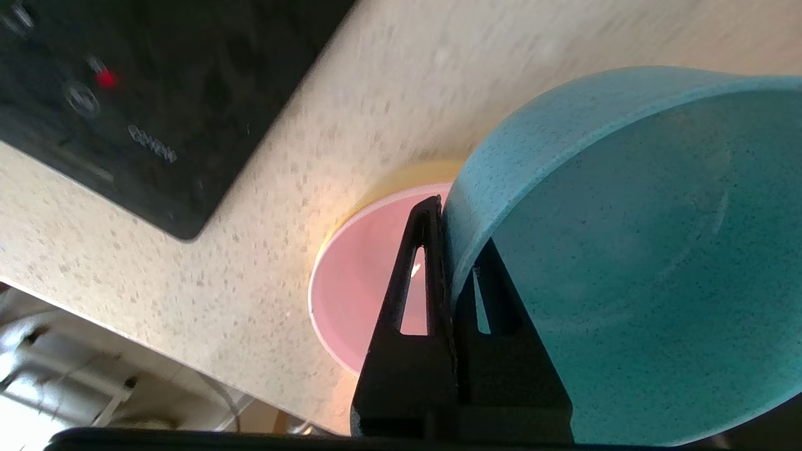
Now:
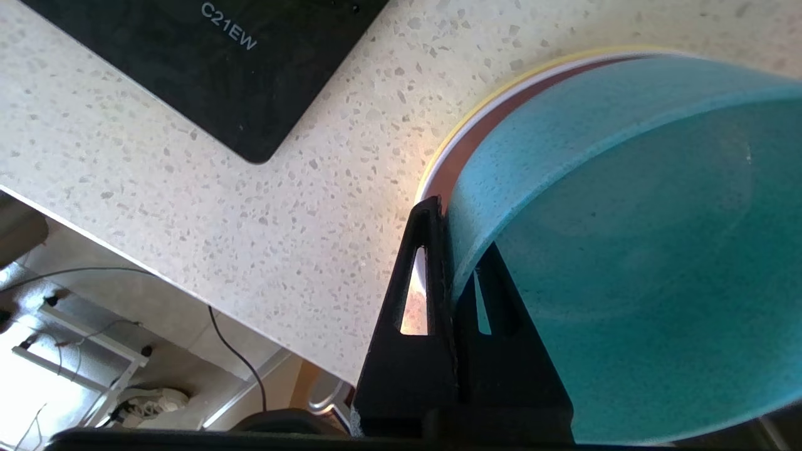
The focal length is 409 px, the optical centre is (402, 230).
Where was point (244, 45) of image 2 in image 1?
[168, 159]
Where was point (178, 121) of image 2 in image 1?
[121, 211]
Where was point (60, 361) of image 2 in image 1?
[41, 398]
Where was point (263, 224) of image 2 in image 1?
[200, 286]
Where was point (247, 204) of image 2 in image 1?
[185, 271]
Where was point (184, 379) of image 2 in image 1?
[168, 410]
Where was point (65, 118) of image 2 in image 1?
[26, 211]
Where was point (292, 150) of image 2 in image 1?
[217, 229]
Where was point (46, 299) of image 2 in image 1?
[25, 337]
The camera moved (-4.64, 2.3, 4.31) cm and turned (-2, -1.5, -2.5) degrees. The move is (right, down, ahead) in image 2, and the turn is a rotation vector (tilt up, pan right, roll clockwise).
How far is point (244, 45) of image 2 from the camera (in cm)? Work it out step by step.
In image 1: (168, 159)
Lens distortion: small
Without the rotation = (168, 159) rotated by (2, 1.5, 2.5) degrees = (184, 135)
Disparity in y = 135 - 45 = 90 px
Pixels from centre = 135 - 230 = -95 px
Depth = (focal length * move down - pixels from centre * move ahead) / disparity = (409 * 2.3 - (-95) * 4.31) / 90 = (940.7 - (-409.45)) / 90 = 1350.15 / 90 = 15.0 cm
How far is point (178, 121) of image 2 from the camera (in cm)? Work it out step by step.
In image 1: (121, 211)
Lens distortion: small
Without the rotation = (121, 211) rotated by (2, 1.5, 2.5) degrees = (137, 185)
Disparity in y = 185 - 121 = 64 px
Pixels from centre = 185 - 230 = -45 px
Depth = (focal length * move down - pixels from centre * move ahead) / disparity = (409 * 2.3 - (-45) * 4.31) / 64 = (940.7 - (-193.95)) / 64 = 1134.65 / 64 = 17.7 cm
